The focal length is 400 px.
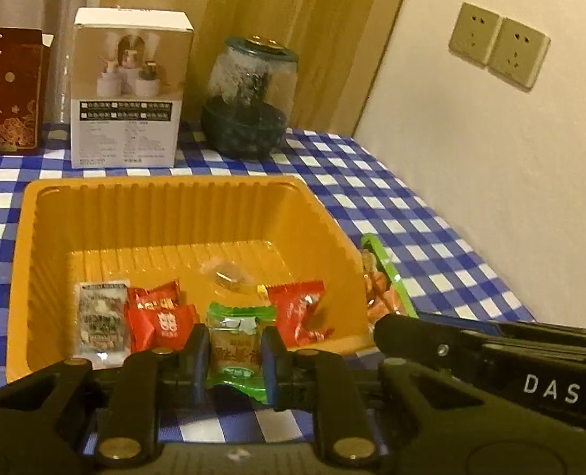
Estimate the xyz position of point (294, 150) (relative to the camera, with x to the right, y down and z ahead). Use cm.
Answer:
(0.4, -14.2, 64.6)

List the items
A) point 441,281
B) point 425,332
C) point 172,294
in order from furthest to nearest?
1. point 441,281
2. point 172,294
3. point 425,332

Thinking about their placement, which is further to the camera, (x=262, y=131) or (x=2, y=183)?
(x=262, y=131)

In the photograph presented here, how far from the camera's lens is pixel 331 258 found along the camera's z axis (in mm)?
360

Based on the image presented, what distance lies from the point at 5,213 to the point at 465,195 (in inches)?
24.44

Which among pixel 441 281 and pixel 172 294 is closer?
pixel 172 294

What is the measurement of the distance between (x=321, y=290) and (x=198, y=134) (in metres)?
0.378

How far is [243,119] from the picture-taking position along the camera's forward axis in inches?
20.53

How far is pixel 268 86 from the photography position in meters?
0.500

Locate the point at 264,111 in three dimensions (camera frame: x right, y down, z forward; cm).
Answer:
(-3.6, -17.0, 52.0)

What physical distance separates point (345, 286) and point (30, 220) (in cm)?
26.4

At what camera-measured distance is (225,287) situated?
0.356 meters

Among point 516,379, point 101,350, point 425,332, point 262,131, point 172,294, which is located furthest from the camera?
point 262,131

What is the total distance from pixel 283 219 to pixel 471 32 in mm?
439

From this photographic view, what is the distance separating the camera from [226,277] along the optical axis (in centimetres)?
35.3

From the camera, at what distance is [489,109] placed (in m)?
0.530

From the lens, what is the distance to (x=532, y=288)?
48.8cm

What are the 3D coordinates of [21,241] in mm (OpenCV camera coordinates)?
(-193, 3, 239)

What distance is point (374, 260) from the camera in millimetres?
206

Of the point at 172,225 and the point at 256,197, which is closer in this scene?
the point at 172,225

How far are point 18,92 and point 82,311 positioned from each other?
298mm

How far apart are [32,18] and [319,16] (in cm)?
103.7

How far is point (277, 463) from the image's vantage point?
0.057m
